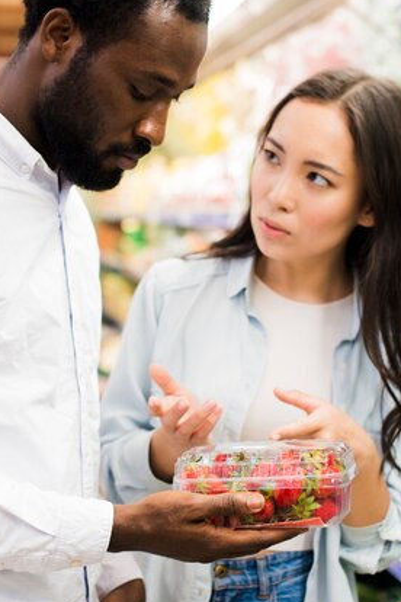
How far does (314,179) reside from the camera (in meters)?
1.98

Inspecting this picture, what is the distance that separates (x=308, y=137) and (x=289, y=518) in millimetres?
746

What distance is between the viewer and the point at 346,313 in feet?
6.72

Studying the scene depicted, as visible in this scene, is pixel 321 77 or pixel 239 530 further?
pixel 321 77

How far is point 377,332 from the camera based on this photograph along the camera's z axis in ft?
6.43

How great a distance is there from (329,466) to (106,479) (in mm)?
555

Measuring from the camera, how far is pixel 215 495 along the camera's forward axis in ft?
4.86

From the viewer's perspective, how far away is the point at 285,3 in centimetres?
363

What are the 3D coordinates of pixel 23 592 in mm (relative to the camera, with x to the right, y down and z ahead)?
(-248, 409, 1461)

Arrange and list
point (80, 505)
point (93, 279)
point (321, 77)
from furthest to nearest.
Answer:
1. point (321, 77)
2. point (93, 279)
3. point (80, 505)

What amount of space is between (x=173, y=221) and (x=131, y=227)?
1549 millimetres

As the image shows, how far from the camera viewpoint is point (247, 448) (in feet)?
5.57

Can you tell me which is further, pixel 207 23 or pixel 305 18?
pixel 305 18

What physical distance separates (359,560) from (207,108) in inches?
154

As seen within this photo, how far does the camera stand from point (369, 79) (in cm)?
203

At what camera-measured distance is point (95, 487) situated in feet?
5.19

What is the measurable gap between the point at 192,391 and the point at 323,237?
1.26ft

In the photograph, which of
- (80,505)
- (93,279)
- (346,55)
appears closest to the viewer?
(80,505)

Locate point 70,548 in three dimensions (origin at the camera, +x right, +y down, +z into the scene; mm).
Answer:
(-172, 327, 1376)

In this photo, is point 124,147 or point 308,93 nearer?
point 124,147

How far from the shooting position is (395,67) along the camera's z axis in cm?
324

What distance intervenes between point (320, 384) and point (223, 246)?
0.36 metres

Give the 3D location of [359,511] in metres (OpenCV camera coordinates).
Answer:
(0.28, 0.37, 1.85)
